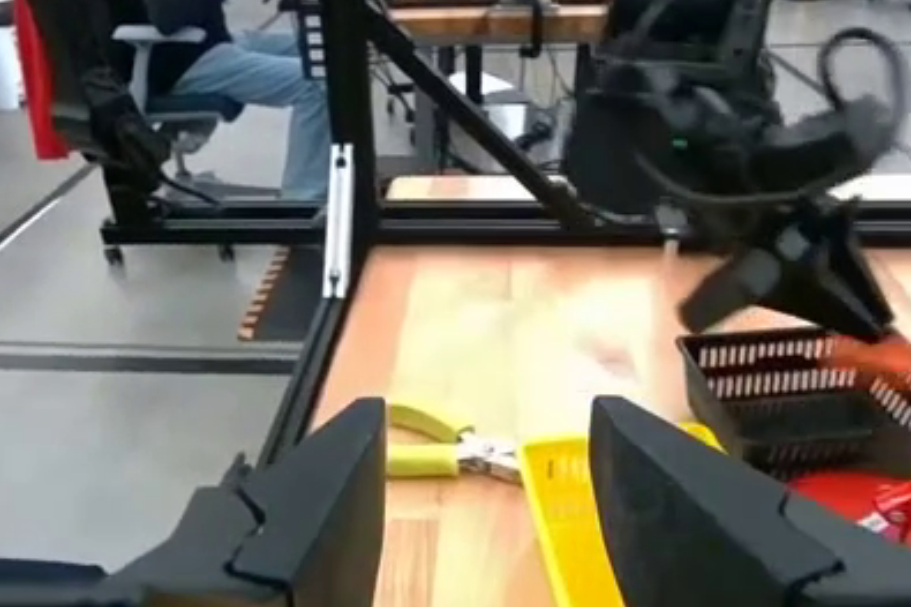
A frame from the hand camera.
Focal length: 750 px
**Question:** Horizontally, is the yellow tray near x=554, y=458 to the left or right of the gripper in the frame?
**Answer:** right

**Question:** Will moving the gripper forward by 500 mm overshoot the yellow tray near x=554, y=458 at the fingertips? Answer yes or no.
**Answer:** yes

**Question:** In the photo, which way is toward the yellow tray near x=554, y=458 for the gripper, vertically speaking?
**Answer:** down

